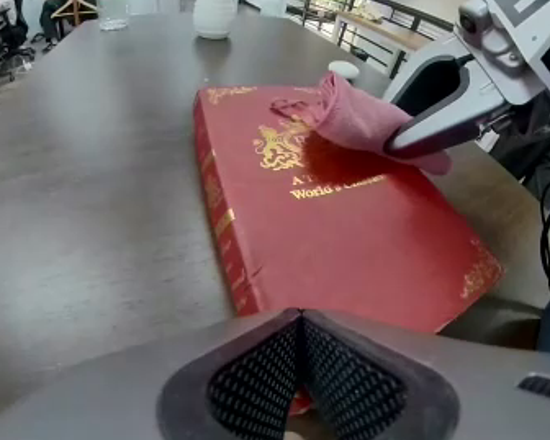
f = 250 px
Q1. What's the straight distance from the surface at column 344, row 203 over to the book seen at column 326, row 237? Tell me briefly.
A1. ~0.033 m

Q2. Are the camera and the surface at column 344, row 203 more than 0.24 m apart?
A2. no

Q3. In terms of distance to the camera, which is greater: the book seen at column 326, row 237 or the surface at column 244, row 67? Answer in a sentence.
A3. The surface at column 244, row 67 is more distant.

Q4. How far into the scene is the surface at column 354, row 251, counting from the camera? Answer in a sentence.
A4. It's about 0.142 m away.

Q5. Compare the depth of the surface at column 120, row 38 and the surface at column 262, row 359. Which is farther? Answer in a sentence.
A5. My answer is the surface at column 120, row 38.

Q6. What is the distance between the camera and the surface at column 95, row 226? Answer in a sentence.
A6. I'd estimate 0.177 m.

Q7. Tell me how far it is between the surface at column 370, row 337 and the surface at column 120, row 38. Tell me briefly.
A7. 0.745 m

